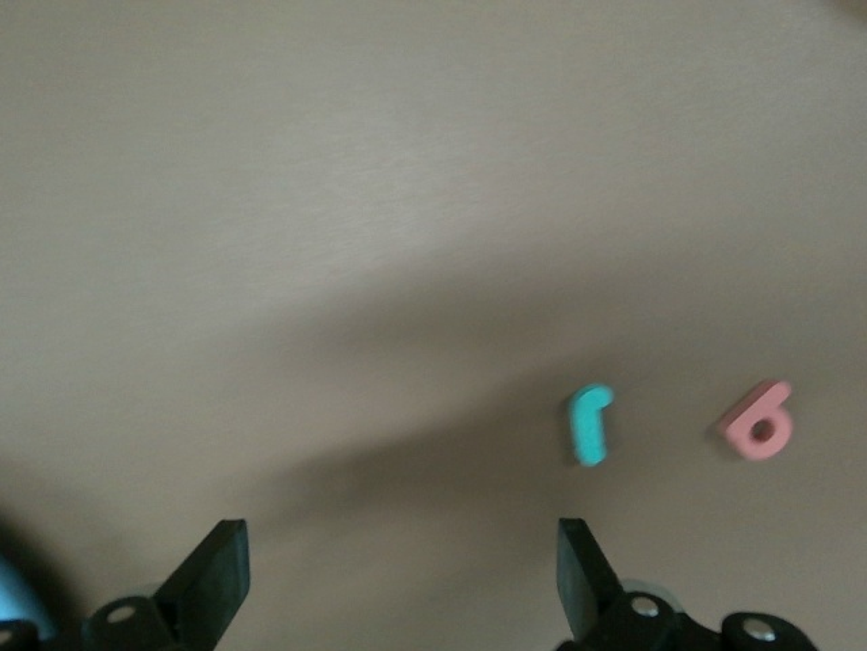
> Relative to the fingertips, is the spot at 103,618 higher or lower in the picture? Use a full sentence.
In the picture, the spot at 103,618 appears lower than the fingertips.
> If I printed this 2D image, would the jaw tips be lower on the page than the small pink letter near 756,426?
Yes.
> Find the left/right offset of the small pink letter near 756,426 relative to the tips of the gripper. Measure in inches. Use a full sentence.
Taken left-right from the claw, the small pink letter near 756,426 is located 6.0 in to the right.
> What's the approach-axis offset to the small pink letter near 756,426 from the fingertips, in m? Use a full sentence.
The fingertips would come level with the small pink letter near 756,426 after a forward move of 0.069 m.
